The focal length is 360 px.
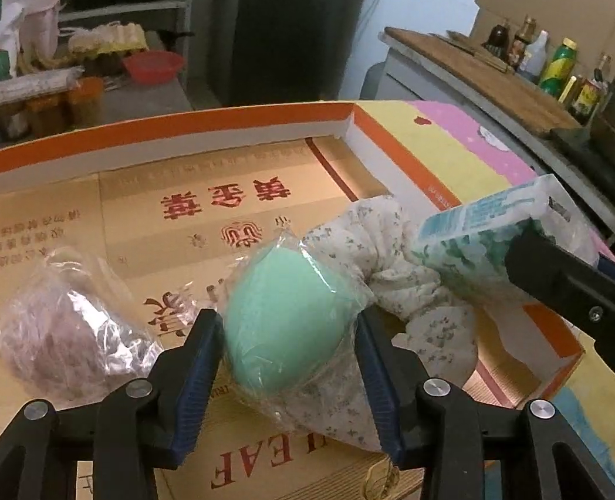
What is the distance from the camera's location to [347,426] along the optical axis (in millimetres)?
120

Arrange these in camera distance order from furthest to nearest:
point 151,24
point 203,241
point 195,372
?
point 151,24, point 203,241, point 195,372

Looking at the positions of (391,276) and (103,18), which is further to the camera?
(103,18)

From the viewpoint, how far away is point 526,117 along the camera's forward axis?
664mm

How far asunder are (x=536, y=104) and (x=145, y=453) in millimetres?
1061

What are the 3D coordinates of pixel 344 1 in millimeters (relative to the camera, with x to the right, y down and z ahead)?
(214, -1312, 1594)

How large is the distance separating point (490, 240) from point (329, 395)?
8.0cm

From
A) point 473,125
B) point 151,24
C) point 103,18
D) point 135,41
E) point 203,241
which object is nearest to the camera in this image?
point 203,241

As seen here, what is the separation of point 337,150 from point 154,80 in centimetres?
84.9

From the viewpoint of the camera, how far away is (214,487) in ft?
0.347

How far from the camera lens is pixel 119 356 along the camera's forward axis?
97 millimetres

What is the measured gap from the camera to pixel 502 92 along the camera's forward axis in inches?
29.19

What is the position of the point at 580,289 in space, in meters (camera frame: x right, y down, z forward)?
(0.081, 0.013, 0.085)

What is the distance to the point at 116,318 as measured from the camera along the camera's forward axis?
0.339 ft

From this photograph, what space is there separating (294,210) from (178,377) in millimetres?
139

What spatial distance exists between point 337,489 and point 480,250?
4.07 inches

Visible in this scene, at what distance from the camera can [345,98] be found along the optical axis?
2050 mm

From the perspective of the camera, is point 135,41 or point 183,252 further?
point 135,41

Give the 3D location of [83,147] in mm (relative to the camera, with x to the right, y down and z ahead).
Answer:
(-131, -59, 178)

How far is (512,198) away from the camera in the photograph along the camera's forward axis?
4.41 inches

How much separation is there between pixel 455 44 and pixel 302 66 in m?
1.017

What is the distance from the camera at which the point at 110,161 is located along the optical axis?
19.2 cm

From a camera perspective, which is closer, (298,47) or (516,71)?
(516,71)
